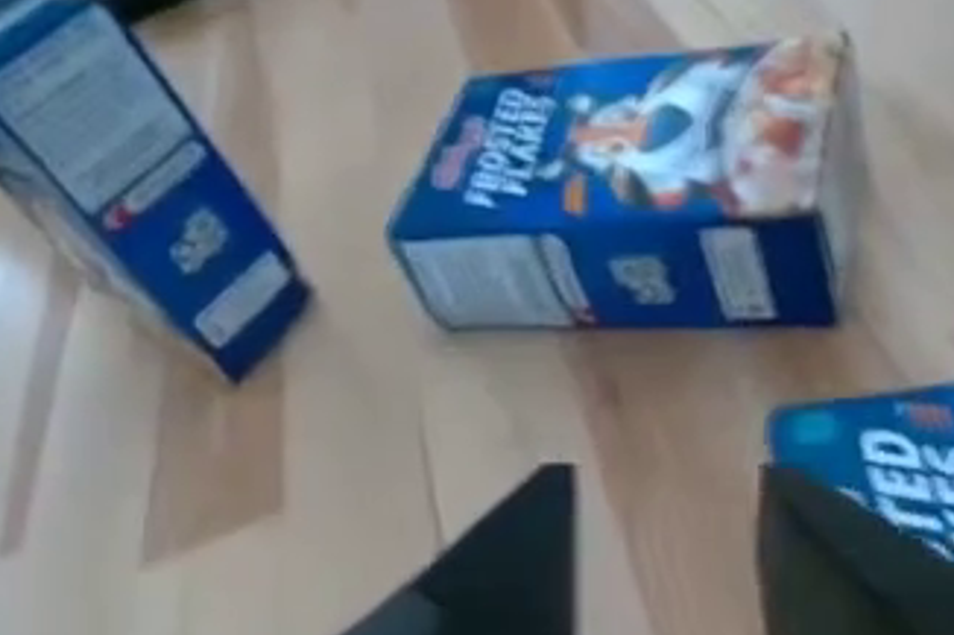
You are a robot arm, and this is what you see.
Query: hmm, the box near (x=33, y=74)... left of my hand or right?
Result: The answer is left.
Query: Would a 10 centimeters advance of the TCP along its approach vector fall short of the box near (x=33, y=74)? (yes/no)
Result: yes
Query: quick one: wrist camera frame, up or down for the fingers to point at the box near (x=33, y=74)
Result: Move up in the image.
